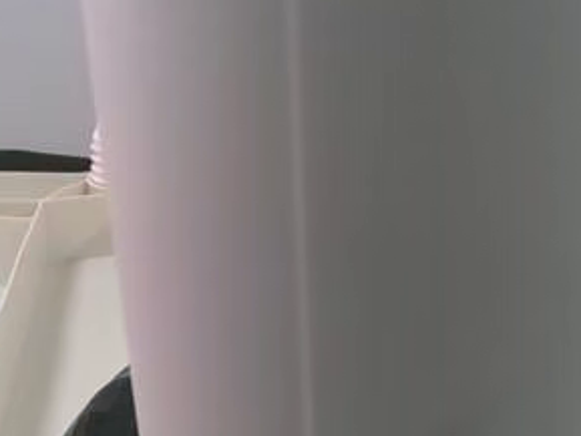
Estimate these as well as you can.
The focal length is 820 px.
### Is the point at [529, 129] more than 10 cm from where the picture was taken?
no

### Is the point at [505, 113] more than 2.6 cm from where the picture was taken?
yes

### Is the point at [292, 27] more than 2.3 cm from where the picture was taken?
yes

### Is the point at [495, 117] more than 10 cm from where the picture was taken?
no

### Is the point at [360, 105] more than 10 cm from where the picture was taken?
no

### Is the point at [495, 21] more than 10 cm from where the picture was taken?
no

